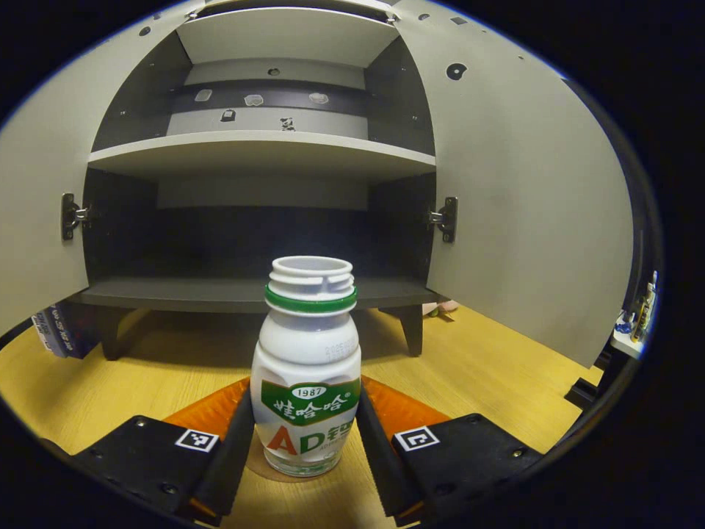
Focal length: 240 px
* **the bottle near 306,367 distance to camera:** 0.088 m.
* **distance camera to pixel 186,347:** 0.276 m.
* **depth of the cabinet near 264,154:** 0.258 m.
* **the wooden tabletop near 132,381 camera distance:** 0.164 m.
